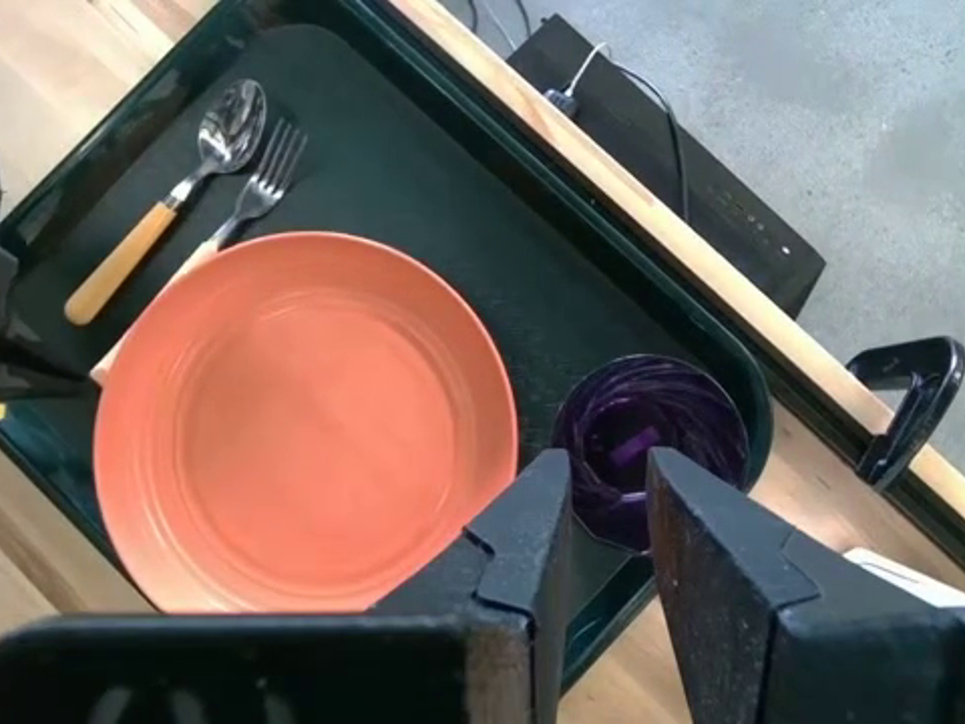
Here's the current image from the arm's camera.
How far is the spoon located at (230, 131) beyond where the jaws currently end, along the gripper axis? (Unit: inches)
14
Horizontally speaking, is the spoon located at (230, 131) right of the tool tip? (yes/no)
no
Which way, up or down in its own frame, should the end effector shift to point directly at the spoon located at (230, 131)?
up
